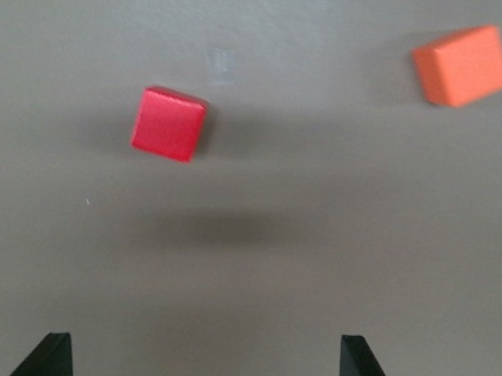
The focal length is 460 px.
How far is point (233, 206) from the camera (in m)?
0.430
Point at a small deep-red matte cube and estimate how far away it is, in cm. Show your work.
Pixel: (169, 125)
Opposite edges: (137, 114), (201, 133)
Apparent size = √((201 - 137)² + (133 - 114)²) = 67 px
Physical size ≈ 5.4 cm
Distance from the camera = focal length · physical size / apparent size = 460 · 5.4 / 67 = 37.1 cm
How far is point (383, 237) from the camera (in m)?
0.440
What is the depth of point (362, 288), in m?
0.452
